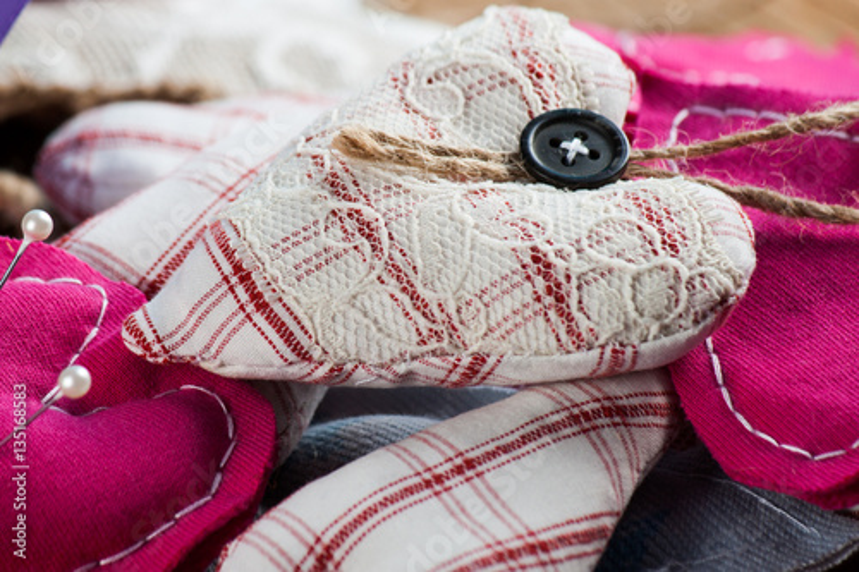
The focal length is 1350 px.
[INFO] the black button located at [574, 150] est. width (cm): 1.5
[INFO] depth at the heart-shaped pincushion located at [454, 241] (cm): 17.8
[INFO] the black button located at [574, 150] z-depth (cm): 19.0
